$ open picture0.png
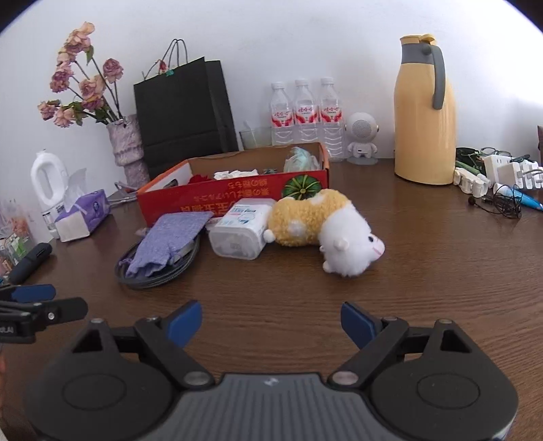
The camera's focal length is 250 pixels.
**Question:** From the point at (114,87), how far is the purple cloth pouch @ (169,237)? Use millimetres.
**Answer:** 585 mm

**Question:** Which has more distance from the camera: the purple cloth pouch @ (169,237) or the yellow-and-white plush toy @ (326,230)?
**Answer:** the purple cloth pouch

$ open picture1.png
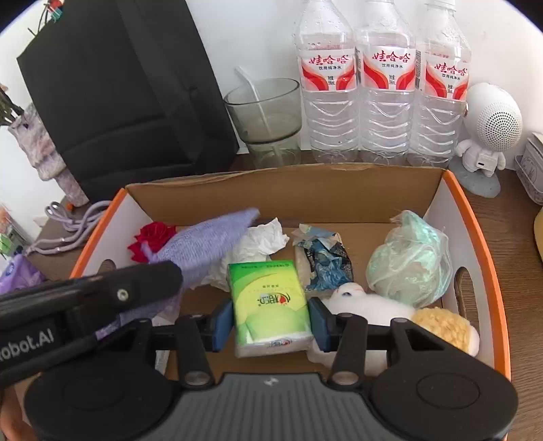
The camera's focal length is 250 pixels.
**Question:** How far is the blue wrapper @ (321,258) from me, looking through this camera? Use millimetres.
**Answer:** 202 mm

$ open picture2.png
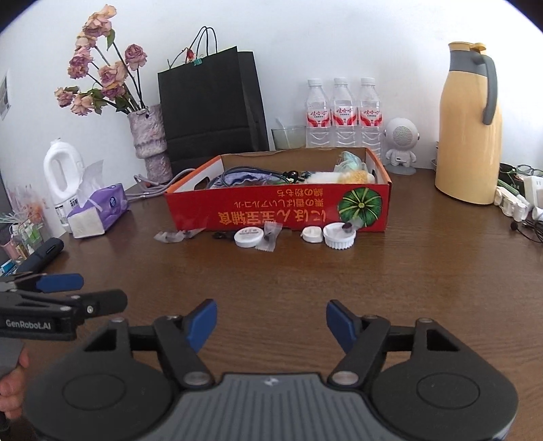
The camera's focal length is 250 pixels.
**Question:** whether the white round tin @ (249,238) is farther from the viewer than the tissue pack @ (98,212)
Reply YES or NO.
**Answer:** NO

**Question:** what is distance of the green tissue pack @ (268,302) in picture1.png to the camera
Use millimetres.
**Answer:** 128 mm

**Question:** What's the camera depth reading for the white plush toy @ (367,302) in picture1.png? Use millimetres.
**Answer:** 146 mm

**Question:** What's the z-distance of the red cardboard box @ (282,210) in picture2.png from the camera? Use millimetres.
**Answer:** 340 mm

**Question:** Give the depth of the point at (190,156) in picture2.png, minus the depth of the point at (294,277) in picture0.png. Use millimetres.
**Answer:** 351 mm

